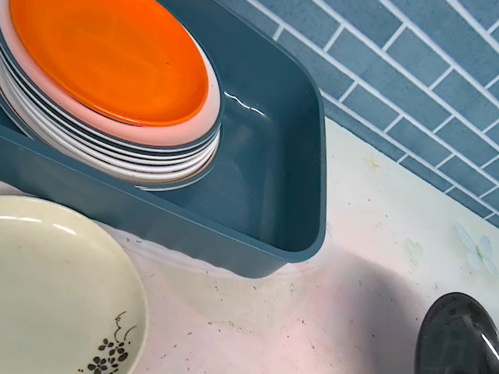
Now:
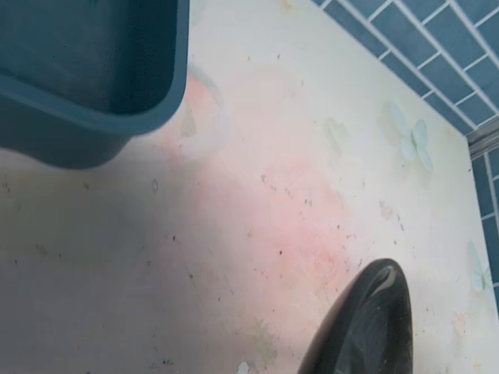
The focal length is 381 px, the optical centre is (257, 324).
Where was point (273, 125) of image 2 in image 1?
[365, 246]
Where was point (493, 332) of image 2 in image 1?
out of view
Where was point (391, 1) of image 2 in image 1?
[454, 155]
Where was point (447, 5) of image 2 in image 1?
out of view
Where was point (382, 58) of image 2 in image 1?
[448, 192]
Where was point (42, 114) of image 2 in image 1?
[259, 253]
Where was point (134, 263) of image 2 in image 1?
[280, 336]
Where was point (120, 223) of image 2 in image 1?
[273, 311]
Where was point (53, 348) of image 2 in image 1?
out of view
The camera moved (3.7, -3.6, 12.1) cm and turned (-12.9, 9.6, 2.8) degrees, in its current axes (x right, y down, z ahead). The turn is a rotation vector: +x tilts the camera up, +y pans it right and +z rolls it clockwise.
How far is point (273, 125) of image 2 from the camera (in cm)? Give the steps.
Match in image 1: (365, 246)
Lens distortion: small, but non-square pixels can throw off triangulation
Depth: about 35.4 cm
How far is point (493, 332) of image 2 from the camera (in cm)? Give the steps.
Match in image 1: out of view, so can't triangulate
Depth: about 61.9 cm
